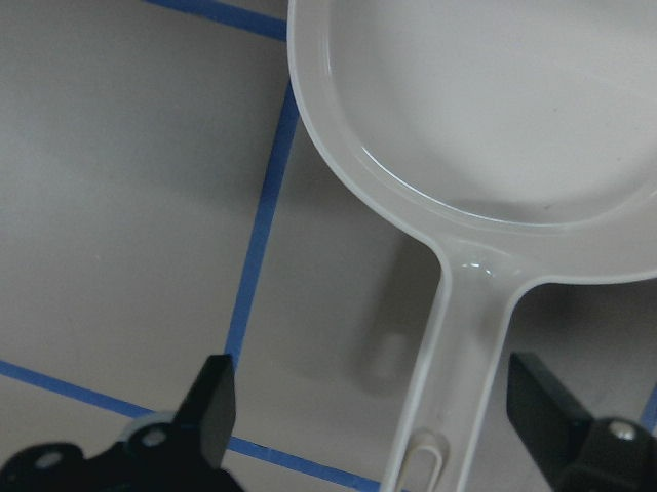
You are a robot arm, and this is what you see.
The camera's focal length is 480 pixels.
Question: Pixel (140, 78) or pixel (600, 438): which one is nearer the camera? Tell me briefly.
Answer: Going with pixel (600, 438).

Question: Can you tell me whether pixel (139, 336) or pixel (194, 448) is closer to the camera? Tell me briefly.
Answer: Pixel (194, 448) is nearer the lens.

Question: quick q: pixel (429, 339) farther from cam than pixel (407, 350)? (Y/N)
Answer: N

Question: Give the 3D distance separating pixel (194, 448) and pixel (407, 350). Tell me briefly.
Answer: Approximately 0.190 m.

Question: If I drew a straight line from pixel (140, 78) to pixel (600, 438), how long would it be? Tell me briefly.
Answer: Roughly 0.259 m in a straight line.

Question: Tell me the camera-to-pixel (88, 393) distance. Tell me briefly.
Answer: Roughly 0.298 m.

